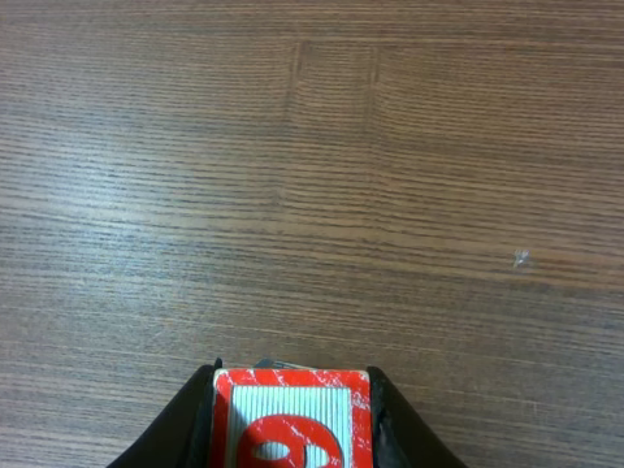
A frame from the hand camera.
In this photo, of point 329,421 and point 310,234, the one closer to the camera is point 329,421.
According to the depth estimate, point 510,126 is 19.0 centimetres from the camera.
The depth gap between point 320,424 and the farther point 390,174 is 10.9 centimetres.
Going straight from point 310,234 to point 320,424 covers 11.0 centimetres.
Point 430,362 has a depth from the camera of 17.1 centimetres.
